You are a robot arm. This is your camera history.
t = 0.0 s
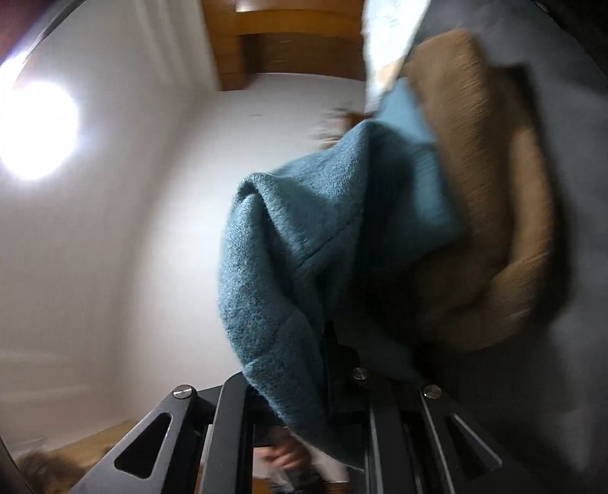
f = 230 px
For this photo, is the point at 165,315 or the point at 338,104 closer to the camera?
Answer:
point at 165,315
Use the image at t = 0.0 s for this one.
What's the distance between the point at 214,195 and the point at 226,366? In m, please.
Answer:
1.80
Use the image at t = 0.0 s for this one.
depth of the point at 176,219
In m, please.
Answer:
2.30
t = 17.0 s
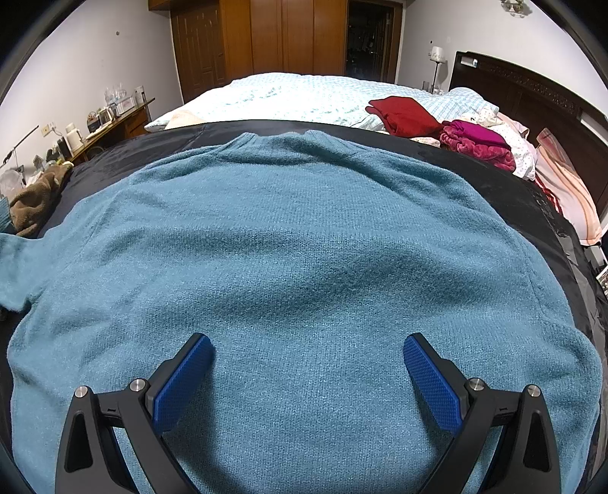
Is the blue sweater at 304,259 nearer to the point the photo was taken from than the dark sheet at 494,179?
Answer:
yep
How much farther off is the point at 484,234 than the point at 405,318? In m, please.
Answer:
0.03
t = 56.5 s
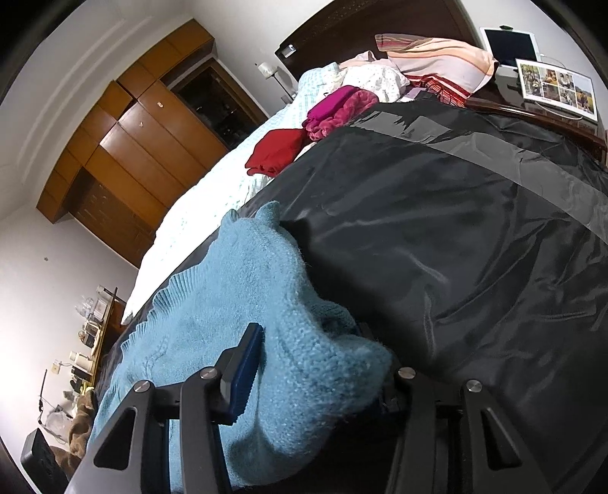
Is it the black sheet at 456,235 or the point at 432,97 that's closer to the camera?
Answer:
black sheet at 456,235
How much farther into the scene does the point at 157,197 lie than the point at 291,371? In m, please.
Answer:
2.53
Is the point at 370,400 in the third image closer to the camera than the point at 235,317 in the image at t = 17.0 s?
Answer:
yep
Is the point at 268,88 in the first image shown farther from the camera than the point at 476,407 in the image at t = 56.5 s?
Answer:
yep
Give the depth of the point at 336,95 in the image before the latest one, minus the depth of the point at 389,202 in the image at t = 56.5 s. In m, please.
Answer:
0.78
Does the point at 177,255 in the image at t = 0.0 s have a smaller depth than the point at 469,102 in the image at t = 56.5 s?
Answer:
nope
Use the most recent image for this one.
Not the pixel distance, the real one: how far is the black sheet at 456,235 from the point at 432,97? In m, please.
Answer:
0.88
